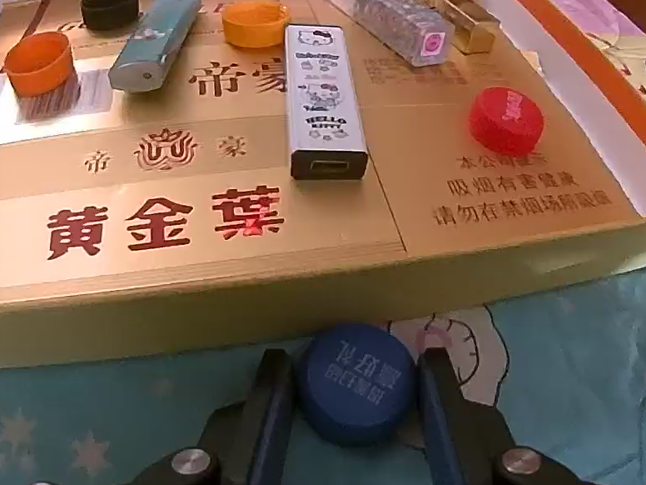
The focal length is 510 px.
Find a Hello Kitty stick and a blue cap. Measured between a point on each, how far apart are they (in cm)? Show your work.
Hello Kitty stick: pixel (324, 104), depth ≈ 17.2 cm
Blue cap: pixel (357, 393), depth ≈ 11.3 cm
Gap across the image ≈ 8.2 cm
Depth gap = 17.2 - 11.3 = 5.9 cm
Distance = √(gap across the image² + depth gap²) = √(8.2² + 5.9²) = 10.1 cm
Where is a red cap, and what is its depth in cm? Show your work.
Location: (507, 122)
Edge pixels: (470, 106), (540, 137)
Size in the image = √((540 - 470)² + (137 - 106)²) = 77 px
True size ≈ 3.0 cm
Depth = focal length × true size / size in the image = 510 × 3.0 / 77 = 19.9 cm
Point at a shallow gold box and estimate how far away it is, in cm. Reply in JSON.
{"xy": [280, 308], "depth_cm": 11.8}
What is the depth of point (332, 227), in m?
0.16
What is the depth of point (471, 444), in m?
0.08
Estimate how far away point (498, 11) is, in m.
0.27
